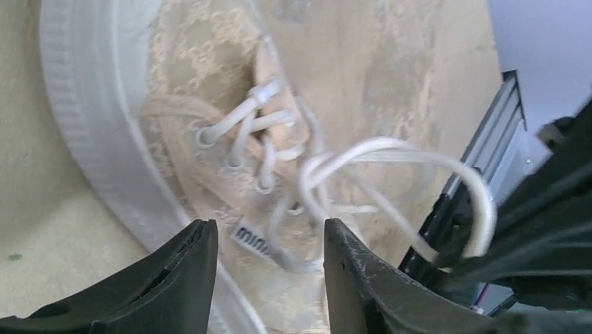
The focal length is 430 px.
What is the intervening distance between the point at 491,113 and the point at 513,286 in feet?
0.85

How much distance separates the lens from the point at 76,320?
63 millimetres

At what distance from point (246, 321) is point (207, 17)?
0.462 feet

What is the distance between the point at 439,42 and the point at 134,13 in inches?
14.39

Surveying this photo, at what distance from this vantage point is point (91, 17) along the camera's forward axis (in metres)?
0.14

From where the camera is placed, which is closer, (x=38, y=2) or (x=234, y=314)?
(x=38, y=2)

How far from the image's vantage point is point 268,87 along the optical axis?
187 millimetres

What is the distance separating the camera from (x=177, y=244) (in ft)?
0.37

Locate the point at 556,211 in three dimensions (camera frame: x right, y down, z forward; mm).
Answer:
(93, 16, 153)

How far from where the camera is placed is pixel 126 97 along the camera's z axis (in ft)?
0.50

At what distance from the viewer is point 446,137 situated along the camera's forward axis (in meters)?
0.46

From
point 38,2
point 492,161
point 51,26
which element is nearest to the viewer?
point 51,26

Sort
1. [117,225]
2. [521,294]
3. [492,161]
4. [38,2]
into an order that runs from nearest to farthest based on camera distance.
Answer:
[38,2] → [117,225] → [521,294] → [492,161]

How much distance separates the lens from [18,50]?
0.537ft

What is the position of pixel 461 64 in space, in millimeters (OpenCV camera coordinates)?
(188, -116, 483)

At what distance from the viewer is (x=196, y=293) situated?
4.12 inches

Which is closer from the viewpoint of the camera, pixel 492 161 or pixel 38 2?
pixel 38 2

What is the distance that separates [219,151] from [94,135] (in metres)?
0.05

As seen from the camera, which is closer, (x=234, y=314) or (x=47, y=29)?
(x=47, y=29)

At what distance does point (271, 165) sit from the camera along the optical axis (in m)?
0.18

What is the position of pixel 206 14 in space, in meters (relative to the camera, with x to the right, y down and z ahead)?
(-0.037, -0.063, 0.176)

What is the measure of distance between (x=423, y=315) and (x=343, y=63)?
271mm

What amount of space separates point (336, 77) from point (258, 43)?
0.13 metres
